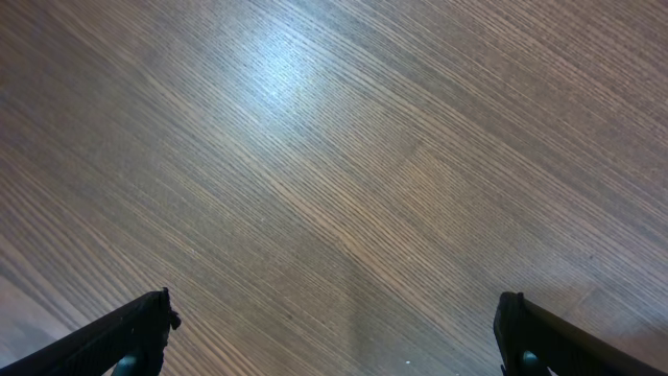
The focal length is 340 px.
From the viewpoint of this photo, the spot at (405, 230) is 256 mm away.
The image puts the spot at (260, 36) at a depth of 256 mm.
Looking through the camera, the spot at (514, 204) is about 246 mm away.
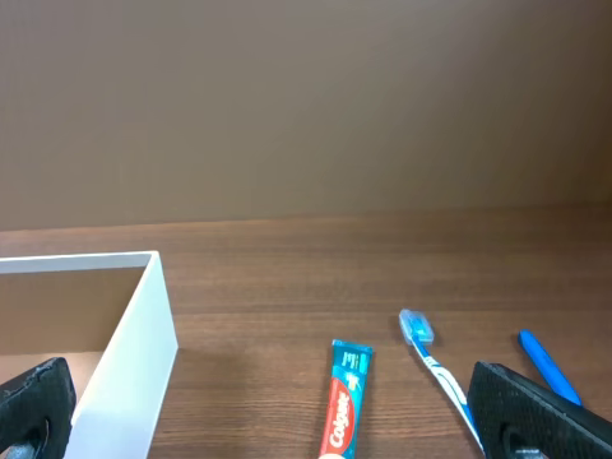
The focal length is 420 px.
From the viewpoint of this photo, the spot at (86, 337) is 361 mm away.
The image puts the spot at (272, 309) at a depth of 426 mm.
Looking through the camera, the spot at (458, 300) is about 438 mm away.
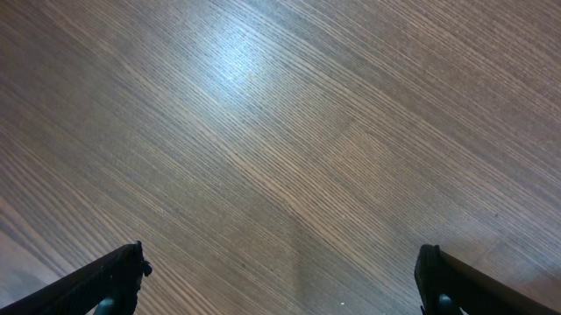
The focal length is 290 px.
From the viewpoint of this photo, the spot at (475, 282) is 67 mm away.
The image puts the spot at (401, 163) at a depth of 248 mm.
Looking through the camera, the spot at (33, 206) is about 293 mm away.
